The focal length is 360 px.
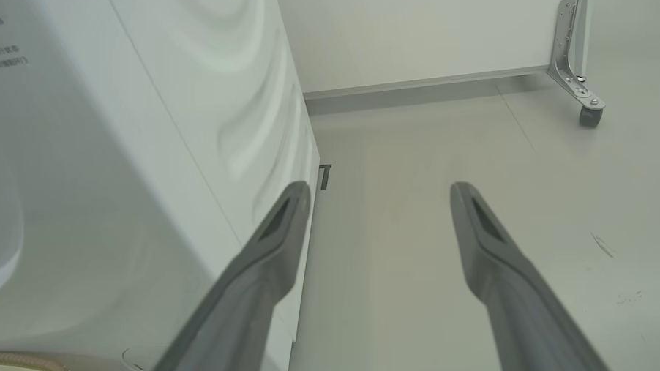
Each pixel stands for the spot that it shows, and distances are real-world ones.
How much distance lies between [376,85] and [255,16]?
0.449 meters

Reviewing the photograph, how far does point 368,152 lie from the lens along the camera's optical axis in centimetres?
85.9

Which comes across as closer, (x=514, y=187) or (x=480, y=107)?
(x=514, y=187)

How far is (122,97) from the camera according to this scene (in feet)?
0.768

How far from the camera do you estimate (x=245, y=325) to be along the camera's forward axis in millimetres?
70

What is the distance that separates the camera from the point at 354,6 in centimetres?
79.7

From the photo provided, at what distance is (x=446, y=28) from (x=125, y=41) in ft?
2.441

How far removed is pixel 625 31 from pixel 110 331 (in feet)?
5.293

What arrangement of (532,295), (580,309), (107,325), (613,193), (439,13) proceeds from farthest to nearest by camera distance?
(439,13)
(613,193)
(580,309)
(107,325)
(532,295)

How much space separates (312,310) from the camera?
1.823 ft

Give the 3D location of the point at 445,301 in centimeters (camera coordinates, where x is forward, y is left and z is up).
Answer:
(51.5, -17.2, -17.2)

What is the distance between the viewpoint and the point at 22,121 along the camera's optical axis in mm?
224

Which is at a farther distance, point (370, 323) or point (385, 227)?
point (385, 227)

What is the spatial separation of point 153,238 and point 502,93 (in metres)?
0.949

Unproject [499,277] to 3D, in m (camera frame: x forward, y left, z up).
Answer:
(0.082, -0.041, -0.022)

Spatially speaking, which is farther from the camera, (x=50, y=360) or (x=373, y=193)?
(x=373, y=193)

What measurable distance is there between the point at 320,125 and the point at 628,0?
150.5 cm

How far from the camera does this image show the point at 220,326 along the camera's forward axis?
0.225 feet

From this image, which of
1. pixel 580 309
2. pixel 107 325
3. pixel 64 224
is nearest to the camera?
pixel 64 224

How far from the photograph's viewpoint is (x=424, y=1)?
777mm

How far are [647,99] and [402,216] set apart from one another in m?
0.711

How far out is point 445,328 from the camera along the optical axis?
0.483m

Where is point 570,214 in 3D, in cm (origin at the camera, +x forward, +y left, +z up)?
(58.1, -41.9, -5.1)
